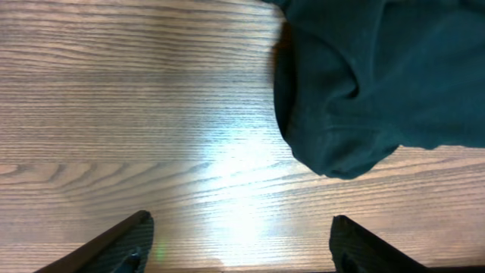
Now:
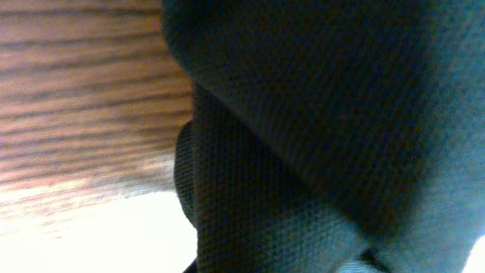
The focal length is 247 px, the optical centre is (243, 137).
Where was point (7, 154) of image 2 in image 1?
[203, 50]
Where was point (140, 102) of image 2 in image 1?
[254, 39]
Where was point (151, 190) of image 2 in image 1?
[244, 81]
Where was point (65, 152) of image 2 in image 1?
[221, 54]
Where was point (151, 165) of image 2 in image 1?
[249, 68]
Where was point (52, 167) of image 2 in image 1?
[214, 60]
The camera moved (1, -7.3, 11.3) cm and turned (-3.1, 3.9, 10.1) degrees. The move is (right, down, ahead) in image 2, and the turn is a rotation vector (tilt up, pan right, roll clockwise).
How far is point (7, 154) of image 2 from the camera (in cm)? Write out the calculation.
Same point in image 1: (203, 50)
Lens distortion: small
With the camera's turn undone = (203, 50) rotated by (3.1, -3.9, -10.1) degrees = (168, 43)
Parallax in x = 168 - 7 = 161 px
Pixels from centre = 168 - 243 = -75 px
Depth = (focal length * move right - pixels from centre * move ahead) / parallax = (247 * 1 - (-75) * 11.3) / 161 = (247 - (-847.5)) / 161 = 1094.5 / 161 = 6.8 cm
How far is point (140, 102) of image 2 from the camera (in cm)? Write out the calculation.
Same point in image 1: (254, 39)
Lens distortion: small
With the camera's turn undone = (254, 39) rotated by (3.1, -3.9, -10.1) degrees = (218, 24)
Parallax in x = 218 - 140 = 78 px
Pixels from centre = 218 - 243 = -25 px
Depth = (focal length * move right - pixels from centre * move ahead) / parallax = (247 * 1 - (-25) * 11.3) / 78 = (247 - (-282.5)) / 78 = 529.5 / 78 = 6.8 cm
